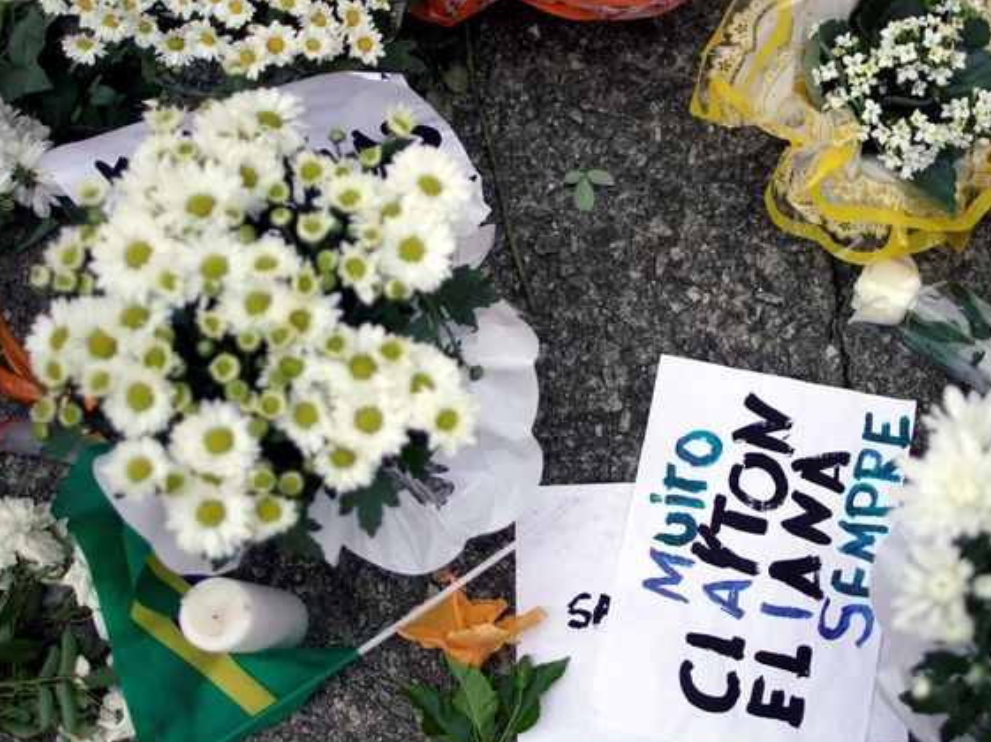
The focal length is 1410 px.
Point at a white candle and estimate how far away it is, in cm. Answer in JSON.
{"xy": [241, 617], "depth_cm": 99.6}
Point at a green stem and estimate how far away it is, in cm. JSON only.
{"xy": [493, 166], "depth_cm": 120.0}
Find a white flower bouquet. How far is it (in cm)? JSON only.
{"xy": [264, 324], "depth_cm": 82.3}
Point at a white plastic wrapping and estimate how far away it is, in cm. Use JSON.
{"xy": [488, 348], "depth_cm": 101.3}
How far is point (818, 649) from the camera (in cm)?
112.5
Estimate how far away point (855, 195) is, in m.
1.11
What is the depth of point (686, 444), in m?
1.15
